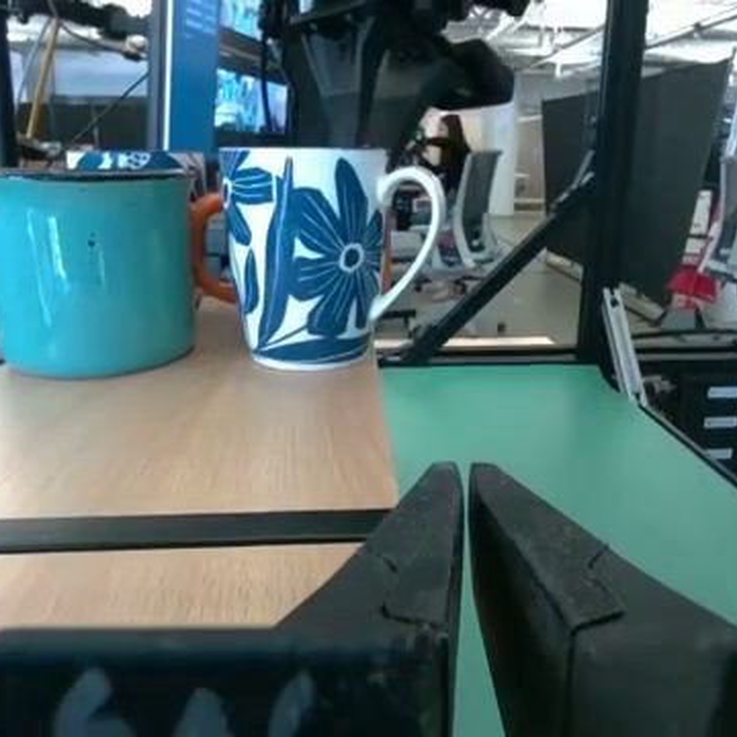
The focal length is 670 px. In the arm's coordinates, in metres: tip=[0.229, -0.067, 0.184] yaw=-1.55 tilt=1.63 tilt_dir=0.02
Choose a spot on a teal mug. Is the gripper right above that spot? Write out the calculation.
Teal mug: pixel (74, 269)
Spot straight below the gripper: (447, 728)
Error right in the image ≈ -0.163 m
Error up in the image ≈ 0.202 m
Image right, in the arm's axes = (cos(yaw), sin(yaw)) = (cos(-1.55), sin(-1.55)) = (0.021, -1.000)
Image up, in the arm's axes = (-sin(yaw), cos(yaw)) = (1.000, 0.021)
Move = error right × image right + error up × image up = -0.163 × (0.021, -1.000) + 0.202 × (1.000, 0.021) = (0.199, 0.167) m
New position = tip + move = (0.229, -0.067) + (0.199, 0.167) = (0.428, 0.100) m
Length of the move = √(0.199² + 0.167²) = 0.260 m
Lined up (within 0.02 m)? 0.260 ≥ 0.02, so no
